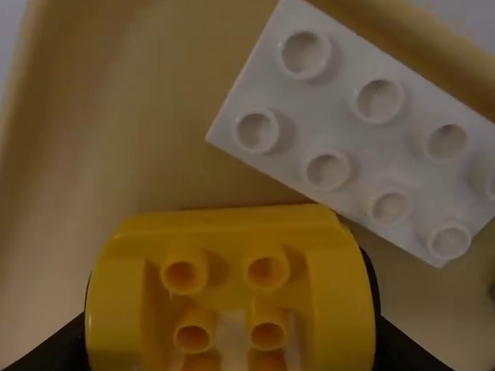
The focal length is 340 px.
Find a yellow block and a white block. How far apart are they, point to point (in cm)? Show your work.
Yellow block: pixel (284, 265), depth ~ 6.3 cm
White block: pixel (326, 114), depth ~ 6.9 cm
Difference across the image ~ 3.1 cm
Depth difference = 6.9 - 6.3 = 0.6 cm
Total distance = sqrt(difference across the image**2 + depth difference**2) = sqrt(3.1**2 + 0.6**2) = 3.2 cm
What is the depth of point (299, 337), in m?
0.07
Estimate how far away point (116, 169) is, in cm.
8.5
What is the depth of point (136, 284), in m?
0.06
